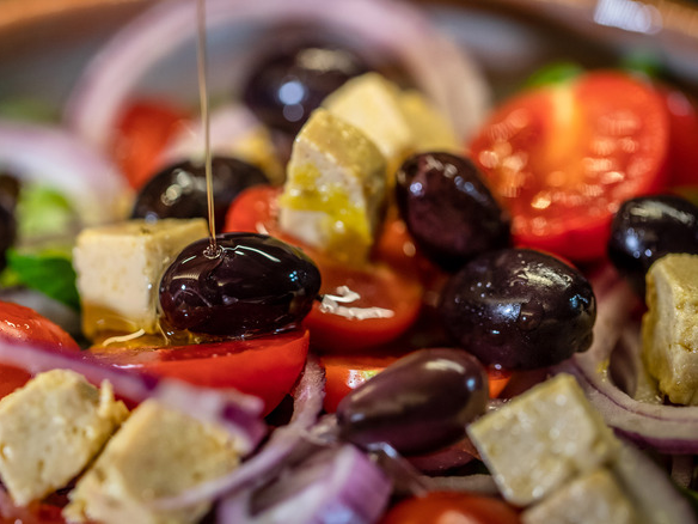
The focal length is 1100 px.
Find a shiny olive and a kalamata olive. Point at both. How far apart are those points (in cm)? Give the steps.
Shiny olive: pixel (238, 286), depth ≈ 15.6 cm
Kalamata olive: pixel (519, 309), depth ≈ 16.0 cm
Gap in the image plane ≈ 4.1 cm
Depth gap = 16.0 - 15.6 = 0.4 cm
Straight-line distance = √(gap in the image plane² + depth gap²) = √(4.1² + 0.4²) = 4.1 cm
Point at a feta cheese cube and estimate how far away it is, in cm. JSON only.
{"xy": [47, 432], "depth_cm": 14.7}
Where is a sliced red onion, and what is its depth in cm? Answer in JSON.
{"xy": [7, 353], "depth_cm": 15.5}
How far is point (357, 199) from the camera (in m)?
0.172
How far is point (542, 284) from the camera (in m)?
0.161
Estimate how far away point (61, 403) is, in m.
0.147
